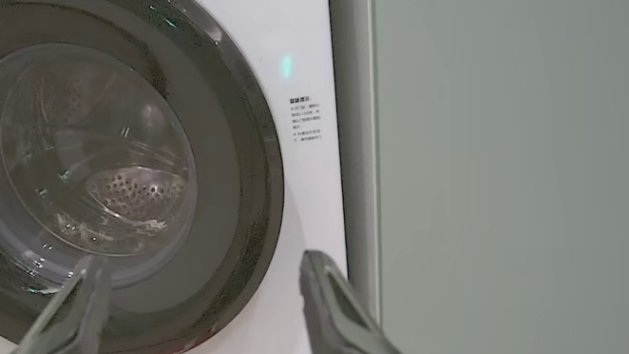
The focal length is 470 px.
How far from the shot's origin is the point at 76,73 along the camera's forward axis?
1.548ft

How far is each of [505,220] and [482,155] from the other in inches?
3.31

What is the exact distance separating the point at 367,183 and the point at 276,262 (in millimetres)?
139

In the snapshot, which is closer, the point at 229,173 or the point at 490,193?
the point at 229,173

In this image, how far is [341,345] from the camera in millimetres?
79

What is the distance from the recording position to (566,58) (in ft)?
1.684

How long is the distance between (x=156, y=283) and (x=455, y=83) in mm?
398

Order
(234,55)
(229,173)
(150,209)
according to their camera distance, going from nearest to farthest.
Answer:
(234,55)
(229,173)
(150,209)

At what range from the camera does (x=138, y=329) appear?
539 mm

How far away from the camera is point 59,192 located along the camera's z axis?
537 mm

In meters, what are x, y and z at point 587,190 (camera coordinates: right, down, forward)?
(0.284, 0.016, 0.568)

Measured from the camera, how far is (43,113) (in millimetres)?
493

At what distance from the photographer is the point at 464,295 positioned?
1.973ft

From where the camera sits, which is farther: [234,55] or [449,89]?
[449,89]

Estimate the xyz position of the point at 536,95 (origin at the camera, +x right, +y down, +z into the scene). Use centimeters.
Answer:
(21.5, -8.0, 52.3)

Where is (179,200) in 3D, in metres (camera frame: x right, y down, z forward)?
(-0.158, 0.028, 0.530)

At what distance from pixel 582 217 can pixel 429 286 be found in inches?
6.93

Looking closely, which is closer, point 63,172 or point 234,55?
point 234,55

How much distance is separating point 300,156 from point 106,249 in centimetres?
28.3

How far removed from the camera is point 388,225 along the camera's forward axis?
55.7 cm

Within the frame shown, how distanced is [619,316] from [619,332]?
24mm

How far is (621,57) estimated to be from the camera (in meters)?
0.521

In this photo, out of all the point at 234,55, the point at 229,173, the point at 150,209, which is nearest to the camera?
the point at 234,55
